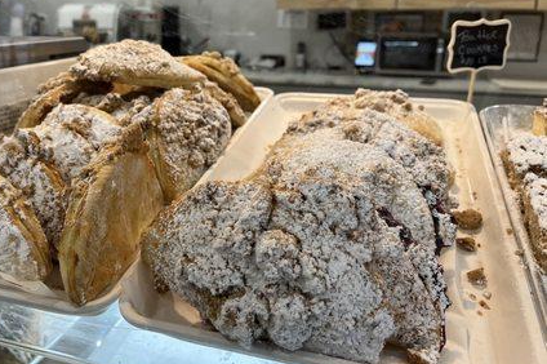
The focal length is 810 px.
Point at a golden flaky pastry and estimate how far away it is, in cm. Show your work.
Position in the image: (109, 217)
Opposite edges: (75, 302), (141, 129)
Apparent size = √((141 − 75)² + (302 − 129)²) = 185 px
Actual size ≈ 11.6 cm
Depth = focal length × actual size ÷ apparent size = 810 × 11.6 ÷ 185 = 50.8 cm
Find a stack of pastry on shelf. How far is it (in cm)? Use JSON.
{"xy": [78, 169], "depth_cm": 56.9}
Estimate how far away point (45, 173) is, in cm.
55.2
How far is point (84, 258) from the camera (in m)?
0.491
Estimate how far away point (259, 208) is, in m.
0.469
